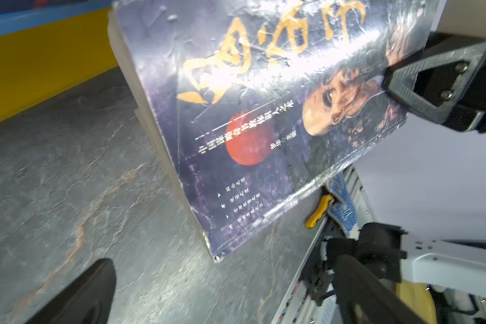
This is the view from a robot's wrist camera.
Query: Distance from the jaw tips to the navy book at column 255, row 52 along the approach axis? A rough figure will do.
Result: The navy book at column 255, row 52: 7 centimeters.
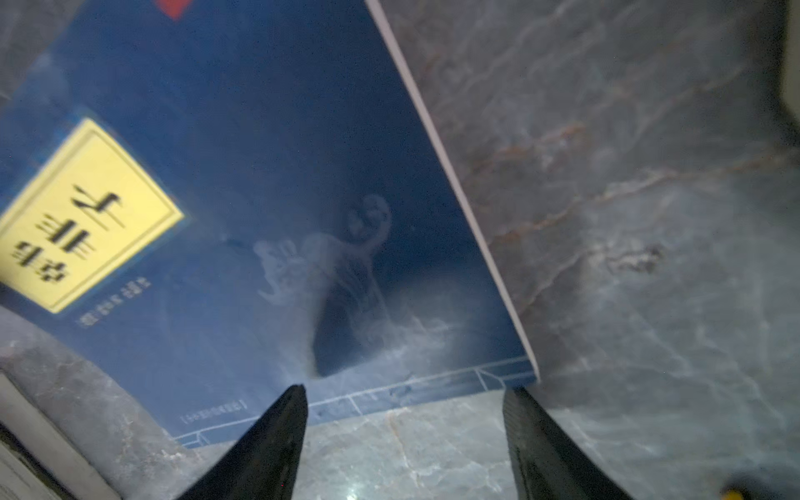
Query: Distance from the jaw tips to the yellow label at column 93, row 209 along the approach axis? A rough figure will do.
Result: The yellow label at column 93, row 209: 2 centimeters.
